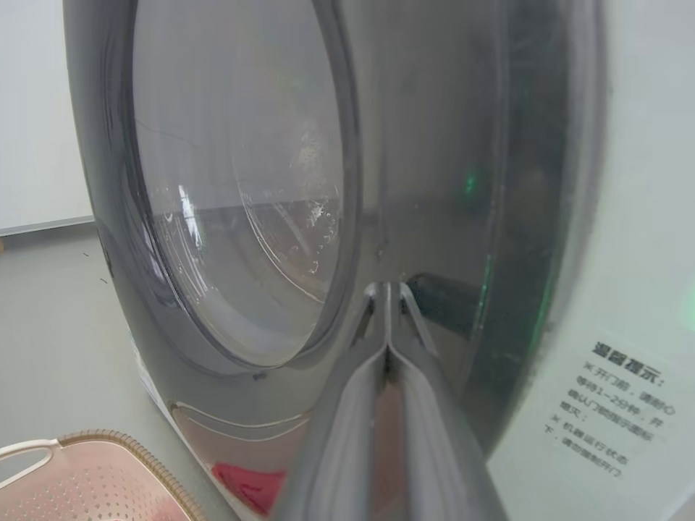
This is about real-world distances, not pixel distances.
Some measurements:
(1) how far between point (14, 375) and point (48, 269)
Answer in a sentence.
Solution: It's about 40.7 cm.
(2) depth from camera for point (26, 325)
Answer in a sentence.
Solution: It's 75.5 cm away.
(3) Order point (48, 269) and point (126, 399) by distance to the camera: which is closest? Tell me briefly.
Solution: Closer: point (126, 399)
(4) What is the depth value of point (11, 73)? Answer in a sentence.
Solution: Its depth is about 84.2 cm.
(5) Point (63, 415): less than 100 cm from camera?
Solution: yes
(6) What's the distance from my viewpoint to point (14, 375)? Answer in a sentence.
Solution: It's 63.9 cm away.
(7) How far would I have to move to get from point (26, 325) to point (109, 419) in a straight line? Answer in a sentence.
Solution: It's about 34.8 cm.
(8) Along the viewing direction, how far away is point (109, 419)? Answer in a sentence.
Solution: I'd estimate 58.8 cm.
